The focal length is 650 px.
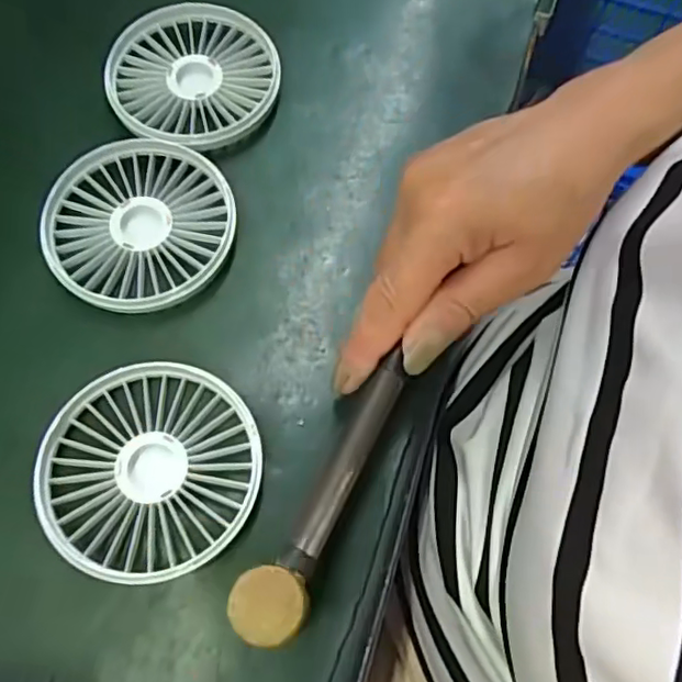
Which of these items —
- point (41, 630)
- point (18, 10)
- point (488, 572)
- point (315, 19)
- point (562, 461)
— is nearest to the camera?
point (562, 461)

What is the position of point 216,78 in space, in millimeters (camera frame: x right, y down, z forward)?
(-65, -138, 340)

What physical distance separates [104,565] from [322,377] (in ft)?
0.383

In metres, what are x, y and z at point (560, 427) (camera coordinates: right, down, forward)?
(0.078, 0.031, 0.234)

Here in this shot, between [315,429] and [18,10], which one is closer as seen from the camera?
[315,429]

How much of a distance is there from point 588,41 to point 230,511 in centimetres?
114.3

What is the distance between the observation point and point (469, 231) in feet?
0.792

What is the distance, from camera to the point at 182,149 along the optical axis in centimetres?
31.9

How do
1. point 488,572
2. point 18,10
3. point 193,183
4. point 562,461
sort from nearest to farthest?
1. point 562,461
2. point 488,572
3. point 193,183
4. point 18,10

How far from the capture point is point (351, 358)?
0.874 feet

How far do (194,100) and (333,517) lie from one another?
0.731 feet

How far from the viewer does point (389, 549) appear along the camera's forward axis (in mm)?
277

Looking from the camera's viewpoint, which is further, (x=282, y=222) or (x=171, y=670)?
(x=282, y=222)

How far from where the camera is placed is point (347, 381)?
10.56 inches

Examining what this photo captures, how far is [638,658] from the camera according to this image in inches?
6.93

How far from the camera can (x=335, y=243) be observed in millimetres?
321

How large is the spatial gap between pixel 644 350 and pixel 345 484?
0.374 feet

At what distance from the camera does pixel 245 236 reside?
0.314 metres

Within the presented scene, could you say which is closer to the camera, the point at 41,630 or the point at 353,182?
the point at 41,630

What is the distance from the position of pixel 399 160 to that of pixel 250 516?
19.2 cm

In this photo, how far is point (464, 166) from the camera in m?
0.250

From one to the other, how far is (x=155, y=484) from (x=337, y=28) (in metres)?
0.266

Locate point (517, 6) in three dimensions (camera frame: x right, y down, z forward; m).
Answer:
(0.103, -0.196, 0.380)
